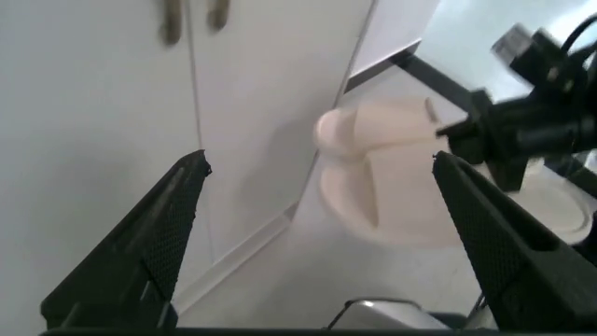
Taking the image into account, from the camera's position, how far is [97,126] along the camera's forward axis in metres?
0.250

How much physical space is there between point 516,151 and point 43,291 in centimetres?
49.2

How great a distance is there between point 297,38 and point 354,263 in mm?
715

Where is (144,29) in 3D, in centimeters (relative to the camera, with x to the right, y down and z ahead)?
(-11.7, -10.9, 23.0)

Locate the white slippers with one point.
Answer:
[382, 168]

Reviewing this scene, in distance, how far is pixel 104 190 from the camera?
0.291 meters

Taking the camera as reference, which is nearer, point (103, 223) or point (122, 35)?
point (122, 35)

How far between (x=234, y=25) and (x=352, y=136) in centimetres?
15.9

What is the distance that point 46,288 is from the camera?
1.052 feet

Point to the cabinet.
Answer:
[261, 111]

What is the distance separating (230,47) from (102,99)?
0.125 metres

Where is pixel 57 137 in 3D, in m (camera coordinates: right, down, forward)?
(-0.185, -0.027, 0.232)

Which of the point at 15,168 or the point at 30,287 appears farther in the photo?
the point at 30,287

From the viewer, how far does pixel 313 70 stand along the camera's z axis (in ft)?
1.434

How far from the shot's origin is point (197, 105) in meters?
0.320

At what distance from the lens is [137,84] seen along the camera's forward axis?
0.255m

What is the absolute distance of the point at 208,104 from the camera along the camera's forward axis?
13.05 inches

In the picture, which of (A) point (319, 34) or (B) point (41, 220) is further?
(A) point (319, 34)

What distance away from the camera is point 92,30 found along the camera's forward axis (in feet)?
0.677
